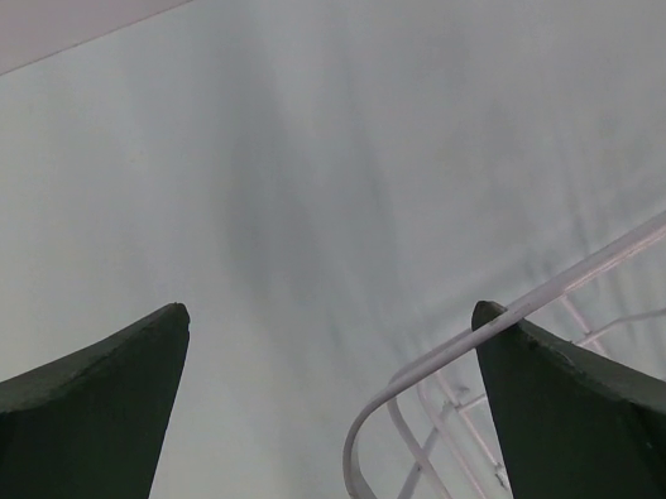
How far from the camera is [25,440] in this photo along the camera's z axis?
72mm

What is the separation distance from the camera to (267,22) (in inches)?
9.74

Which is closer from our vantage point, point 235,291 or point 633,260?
point 633,260

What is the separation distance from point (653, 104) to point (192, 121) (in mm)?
215

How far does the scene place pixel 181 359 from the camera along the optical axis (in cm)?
14.4

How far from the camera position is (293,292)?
0.817 feet

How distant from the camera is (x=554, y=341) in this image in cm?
10.6

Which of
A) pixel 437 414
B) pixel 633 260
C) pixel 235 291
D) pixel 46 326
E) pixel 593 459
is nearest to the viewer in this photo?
pixel 593 459

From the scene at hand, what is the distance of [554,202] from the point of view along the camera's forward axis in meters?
0.218

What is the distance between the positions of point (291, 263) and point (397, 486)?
122mm

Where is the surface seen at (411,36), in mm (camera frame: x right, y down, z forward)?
(37, -99, 230)

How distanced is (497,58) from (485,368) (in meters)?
0.149

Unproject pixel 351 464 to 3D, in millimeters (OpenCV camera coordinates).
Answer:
(10, 108, 246)

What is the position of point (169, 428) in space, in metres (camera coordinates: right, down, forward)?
(-0.090, 0.099, 0.270)

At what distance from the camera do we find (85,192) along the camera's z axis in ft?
0.905

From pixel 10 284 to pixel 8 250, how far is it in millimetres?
20

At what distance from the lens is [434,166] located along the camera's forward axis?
0.754ft

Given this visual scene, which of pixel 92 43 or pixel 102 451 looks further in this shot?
pixel 92 43

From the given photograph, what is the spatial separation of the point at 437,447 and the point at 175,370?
150 mm

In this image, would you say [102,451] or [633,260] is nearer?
[102,451]

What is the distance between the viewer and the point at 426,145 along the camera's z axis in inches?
9.06

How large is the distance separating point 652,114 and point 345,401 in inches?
7.45

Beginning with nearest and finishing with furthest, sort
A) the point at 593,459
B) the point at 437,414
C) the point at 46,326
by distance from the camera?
the point at 593,459 → the point at 437,414 → the point at 46,326
